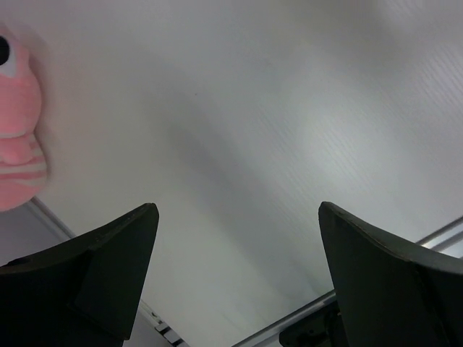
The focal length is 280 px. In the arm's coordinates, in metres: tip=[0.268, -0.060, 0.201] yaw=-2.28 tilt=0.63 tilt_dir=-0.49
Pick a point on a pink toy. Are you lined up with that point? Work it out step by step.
Pink toy: at (23, 165)
Going straight down, the gripper lands at: (263, 150)
Offset right in the image ≈ -0.267 m
Offset up in the image ≈ -0.013 m
Image right, in the arm's axes = (cos(yaw), sin(yaw)) = (cos(-2.28), sin(-2.28)) = (-0.651, -0.759)
Image up, in the arm's axes = (-sin(yaw), cos(yaw)) = (0.759, -0.651)
Move = offset right * image right + offset up * image up = -0.267 * (-0.651, -0.759) + (-0.013) * (0.759, -0.651) = (0.164, 0.211) m
Goal = tip + move = (0.268, -0.060) + (0.164, 0.211) = (0.432, 0.151) m
Length of the move = sqrt(0.164^2 + 0.211^2) = 0.267 m
Lined up (within 0.02 m)? 0.267 >= 0.02, so no
